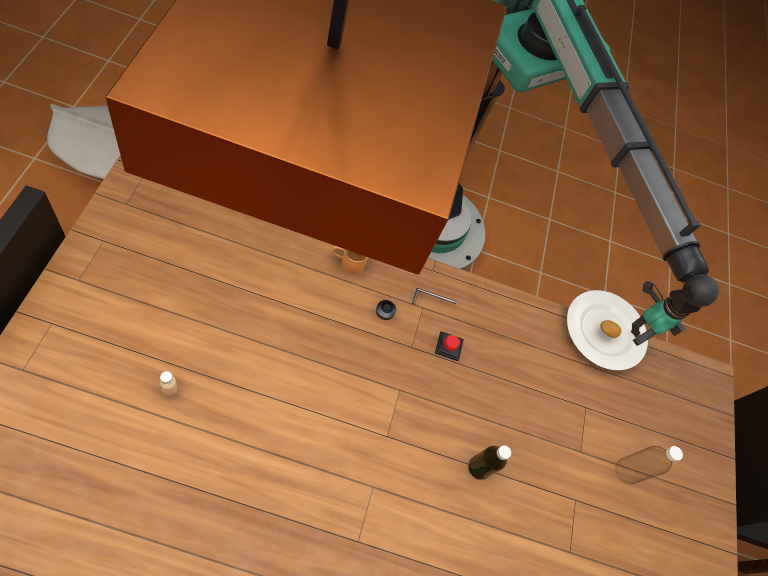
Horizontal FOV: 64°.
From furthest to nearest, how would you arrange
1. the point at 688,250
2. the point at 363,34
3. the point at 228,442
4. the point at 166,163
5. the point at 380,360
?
the point at 380,360 > the point at 228,442 > the point at 688,250 > the point at 363,34 > the point at 166,163

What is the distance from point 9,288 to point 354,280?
87.6 centimetres

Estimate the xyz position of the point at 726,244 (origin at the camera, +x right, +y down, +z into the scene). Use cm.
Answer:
(176.8, -22.5, 317.5)

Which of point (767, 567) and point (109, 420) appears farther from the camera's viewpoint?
point (767, 567)

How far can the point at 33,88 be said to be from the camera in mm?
2746

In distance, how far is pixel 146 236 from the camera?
1.687 m

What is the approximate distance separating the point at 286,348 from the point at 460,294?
0.536 meters

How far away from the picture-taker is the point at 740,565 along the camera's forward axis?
7.817 feet

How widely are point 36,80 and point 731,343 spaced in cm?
341.3

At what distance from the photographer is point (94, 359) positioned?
59.34 inches

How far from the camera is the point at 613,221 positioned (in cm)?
308.8

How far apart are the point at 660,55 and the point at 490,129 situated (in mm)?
1431

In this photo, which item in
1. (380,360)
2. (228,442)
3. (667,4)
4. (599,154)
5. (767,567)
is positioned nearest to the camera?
(228,442)

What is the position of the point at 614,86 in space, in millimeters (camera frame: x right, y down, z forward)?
(587, -513, 1566)

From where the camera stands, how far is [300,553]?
1.402 metres

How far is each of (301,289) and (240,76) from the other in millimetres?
1188

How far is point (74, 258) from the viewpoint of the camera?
5.302 ft

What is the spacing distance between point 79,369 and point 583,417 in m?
1.319

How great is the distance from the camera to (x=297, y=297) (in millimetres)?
1696

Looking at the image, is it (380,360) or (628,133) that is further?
(380,360)

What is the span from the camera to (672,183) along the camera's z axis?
1.410 m

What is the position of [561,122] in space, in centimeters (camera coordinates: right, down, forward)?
(96.5, -89.9, 334.2)

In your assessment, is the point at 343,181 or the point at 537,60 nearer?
the point at 343,181
